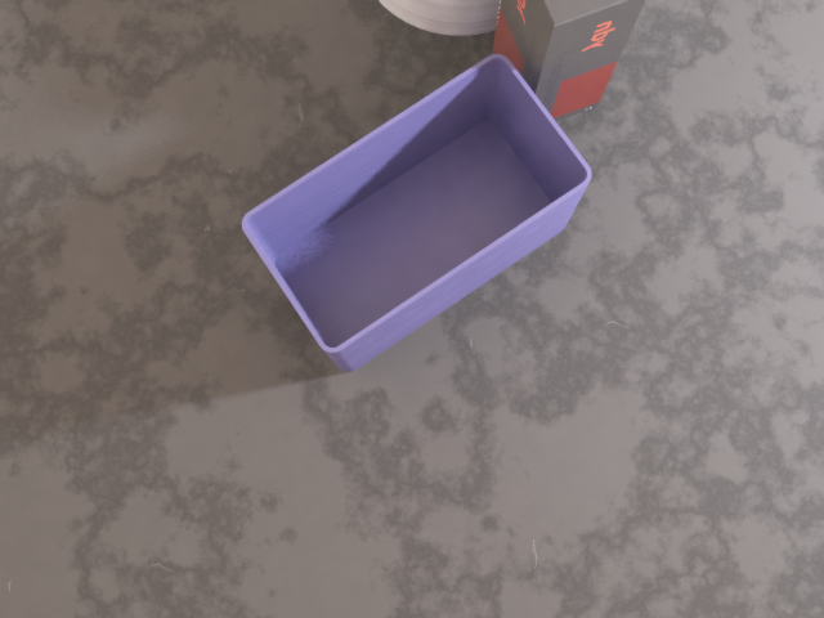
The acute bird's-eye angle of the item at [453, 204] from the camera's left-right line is 34 deg.
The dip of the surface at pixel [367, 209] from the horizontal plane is 1 deg.
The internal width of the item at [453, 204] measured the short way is 0.072 m.
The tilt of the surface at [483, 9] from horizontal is 89 deg.
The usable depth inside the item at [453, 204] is 0.076 m.
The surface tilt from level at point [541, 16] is 89 deg.
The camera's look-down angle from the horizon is 80 deg.
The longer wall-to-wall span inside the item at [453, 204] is 0.142 m.
